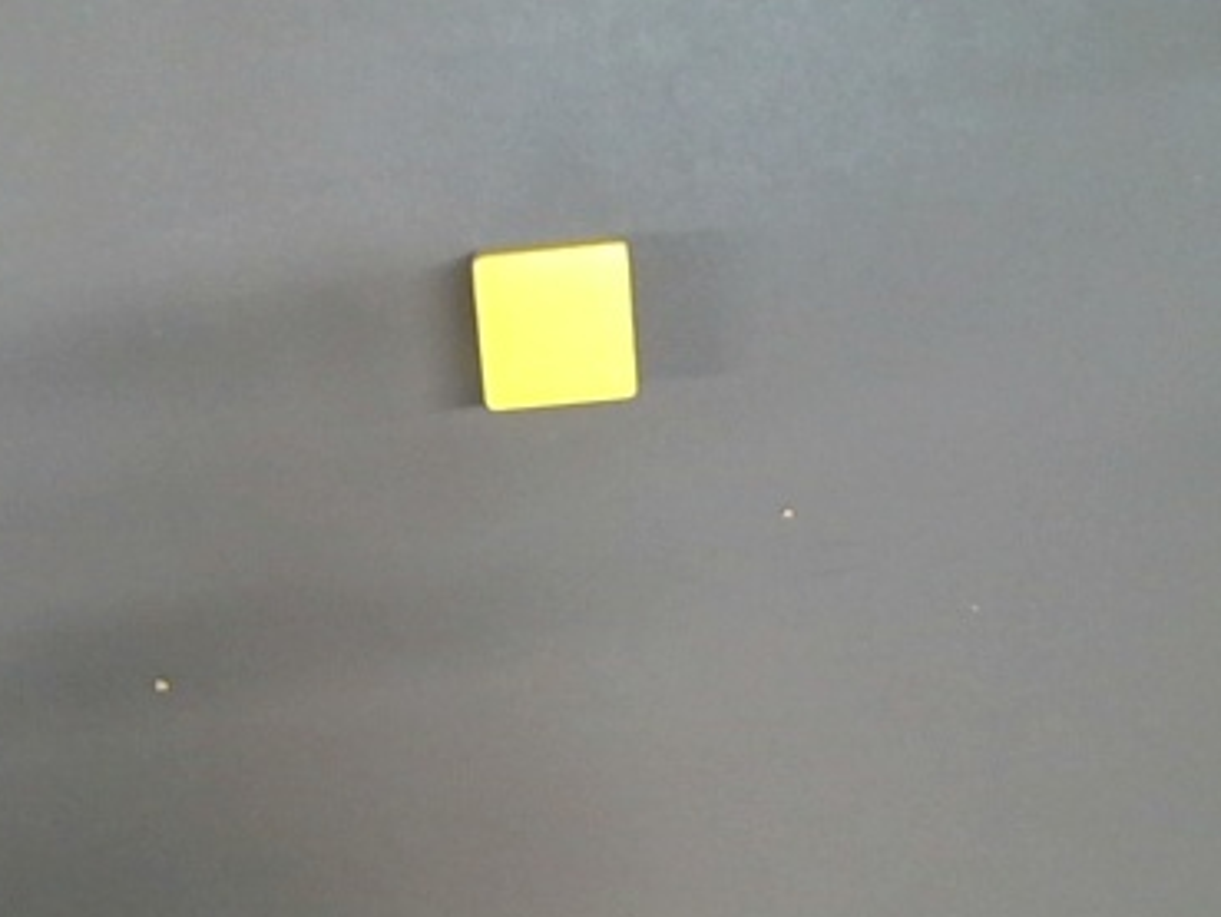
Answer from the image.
Operator: I need the width of the yellow block at [557, 306]. In centimetres, please. Answer in a sentence.
Robot: It's about 4.8 centimeters across.
